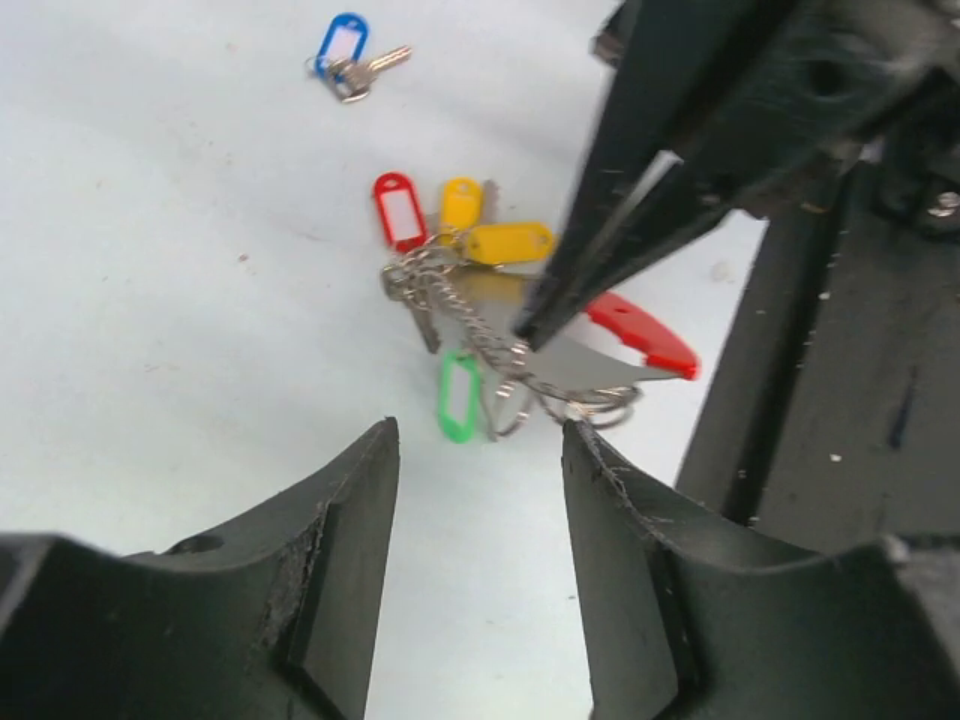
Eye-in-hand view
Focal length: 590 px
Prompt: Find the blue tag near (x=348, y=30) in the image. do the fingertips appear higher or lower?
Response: lower

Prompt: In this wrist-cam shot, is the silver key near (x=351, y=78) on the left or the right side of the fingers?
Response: left

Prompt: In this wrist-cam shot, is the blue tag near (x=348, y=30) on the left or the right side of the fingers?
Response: left

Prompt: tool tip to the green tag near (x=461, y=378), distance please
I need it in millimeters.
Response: 122 millimeters

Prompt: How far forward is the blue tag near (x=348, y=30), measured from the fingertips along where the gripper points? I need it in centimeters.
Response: 29.2 centimeters

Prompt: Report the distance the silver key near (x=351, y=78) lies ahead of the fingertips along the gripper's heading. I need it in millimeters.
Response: 260 millimeters

